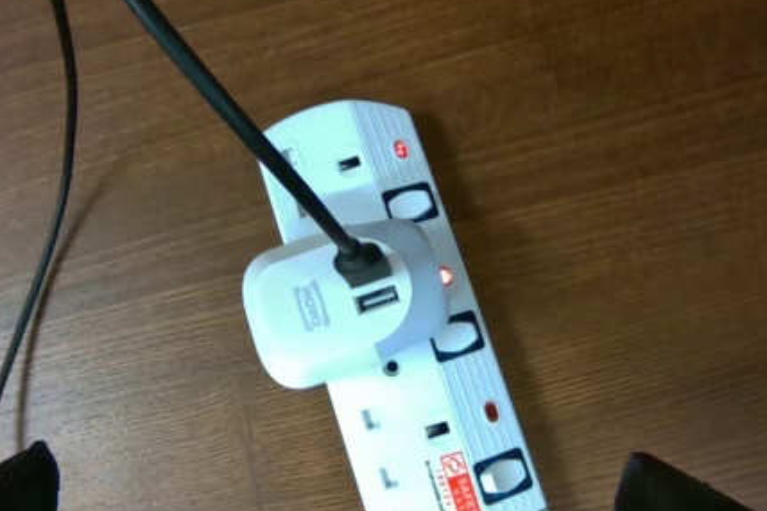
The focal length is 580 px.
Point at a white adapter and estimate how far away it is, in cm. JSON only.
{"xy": [332, 329], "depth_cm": 19.4}
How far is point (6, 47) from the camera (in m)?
0.29
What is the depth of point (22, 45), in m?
0.29
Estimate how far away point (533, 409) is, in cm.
23.8
